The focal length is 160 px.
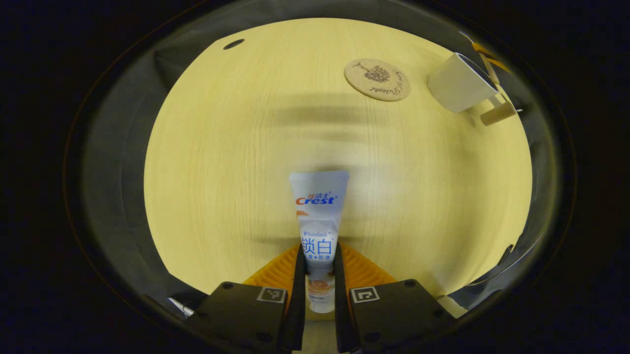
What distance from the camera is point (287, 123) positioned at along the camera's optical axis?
0.500 ft

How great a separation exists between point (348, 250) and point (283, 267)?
0.170 ft

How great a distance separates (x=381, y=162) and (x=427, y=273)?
196mm

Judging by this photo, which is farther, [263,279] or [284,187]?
[284,187]

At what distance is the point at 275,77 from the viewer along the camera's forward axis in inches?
6.04

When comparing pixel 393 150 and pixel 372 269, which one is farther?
pixel 393 150

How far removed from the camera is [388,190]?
147 mm

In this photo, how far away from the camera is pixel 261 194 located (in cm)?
15.2

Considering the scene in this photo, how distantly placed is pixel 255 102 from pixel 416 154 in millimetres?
195

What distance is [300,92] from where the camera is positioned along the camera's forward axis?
152mm

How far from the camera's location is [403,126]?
0.147 meters

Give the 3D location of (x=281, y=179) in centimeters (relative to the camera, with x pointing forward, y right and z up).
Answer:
(15.1, -3.2, 0.0)

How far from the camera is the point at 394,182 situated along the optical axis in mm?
147

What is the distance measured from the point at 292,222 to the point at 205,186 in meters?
0.114

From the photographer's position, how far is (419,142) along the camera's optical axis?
5.76 inches

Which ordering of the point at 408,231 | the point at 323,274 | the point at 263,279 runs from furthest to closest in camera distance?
the point at 408,231 > the point at 323,274 > the point at 263,279

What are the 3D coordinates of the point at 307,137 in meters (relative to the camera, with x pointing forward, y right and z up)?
(0.151, -0.007, 0.047)

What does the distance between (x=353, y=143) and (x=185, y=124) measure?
0.233 meters

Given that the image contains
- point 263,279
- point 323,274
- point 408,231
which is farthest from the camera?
point 408,231

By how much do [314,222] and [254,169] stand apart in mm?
94

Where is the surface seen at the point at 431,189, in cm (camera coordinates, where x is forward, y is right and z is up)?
(14.4, 13.3, -1.3)

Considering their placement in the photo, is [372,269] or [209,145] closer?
[372,269]

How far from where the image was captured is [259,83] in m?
0.154
